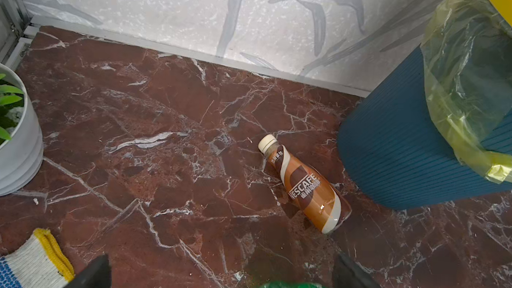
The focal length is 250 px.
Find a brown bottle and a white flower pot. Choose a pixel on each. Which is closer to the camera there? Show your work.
Brown bottle: pixel (311, 191), depth ≈ 36.4 cm
White flower pot: pixel (7, 168), depth ≈ 25.4 cm
Compare the depths: 25.4 < 36.4
Closer: white flower pot
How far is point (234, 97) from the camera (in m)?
0.482
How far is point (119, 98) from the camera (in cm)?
41.5
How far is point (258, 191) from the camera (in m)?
0.402
